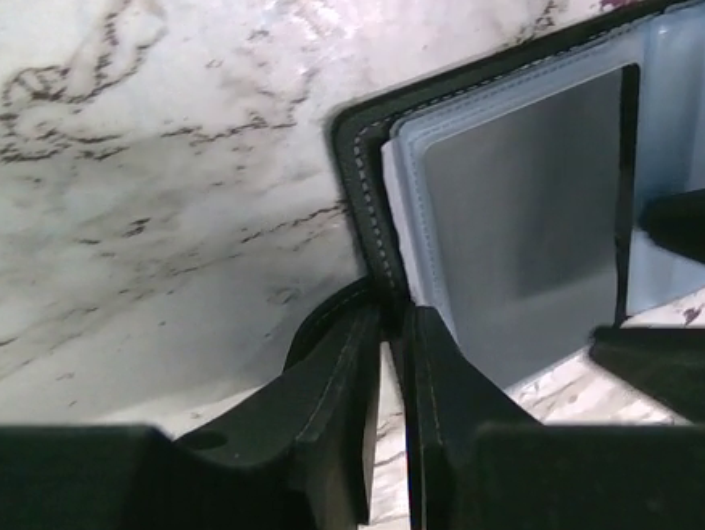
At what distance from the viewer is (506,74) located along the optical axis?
0.124 metres

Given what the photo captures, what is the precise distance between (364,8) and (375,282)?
5.9 cm

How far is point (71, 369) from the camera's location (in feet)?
0.431

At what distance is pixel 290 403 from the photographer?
88mm

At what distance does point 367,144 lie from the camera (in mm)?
121

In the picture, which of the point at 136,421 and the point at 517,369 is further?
the point at 517,369

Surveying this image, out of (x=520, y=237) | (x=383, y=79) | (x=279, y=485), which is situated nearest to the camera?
(x=279, y=485)

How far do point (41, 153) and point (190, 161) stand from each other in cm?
2.3

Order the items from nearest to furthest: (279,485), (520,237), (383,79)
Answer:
(279,485) → (383,79) → (520,237)

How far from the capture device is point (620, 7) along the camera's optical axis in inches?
5.11

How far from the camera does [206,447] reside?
7.3 cm

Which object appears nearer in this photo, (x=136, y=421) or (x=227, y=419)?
(x=227, y=419)

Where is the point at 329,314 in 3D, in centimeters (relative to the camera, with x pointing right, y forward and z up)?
(-0.5, 14.0, -1.1)

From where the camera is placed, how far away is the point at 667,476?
0.030 metres

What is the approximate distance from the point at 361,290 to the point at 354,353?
0.030 metres

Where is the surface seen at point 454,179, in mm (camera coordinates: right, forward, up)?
(21, 129, 18)

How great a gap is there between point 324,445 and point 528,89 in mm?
80

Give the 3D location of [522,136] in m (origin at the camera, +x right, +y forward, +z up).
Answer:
(0.036, 0.129, 0.027)

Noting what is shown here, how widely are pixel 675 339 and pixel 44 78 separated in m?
0.127

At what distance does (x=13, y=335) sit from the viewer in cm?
12.2

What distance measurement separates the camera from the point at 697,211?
14.9cm

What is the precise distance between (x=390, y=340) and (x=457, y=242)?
32 mm

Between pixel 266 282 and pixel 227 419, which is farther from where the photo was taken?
pixel 266 282
